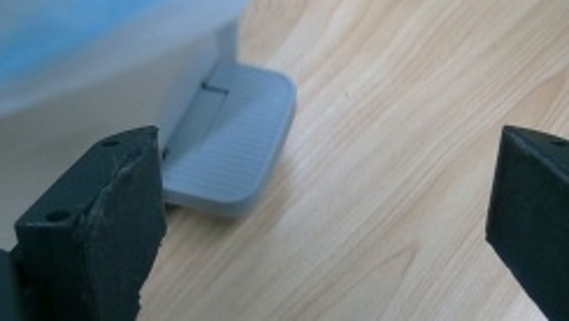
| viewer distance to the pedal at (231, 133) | 19.5 centimetres. |
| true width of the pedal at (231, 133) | 4.0 centimetres. |
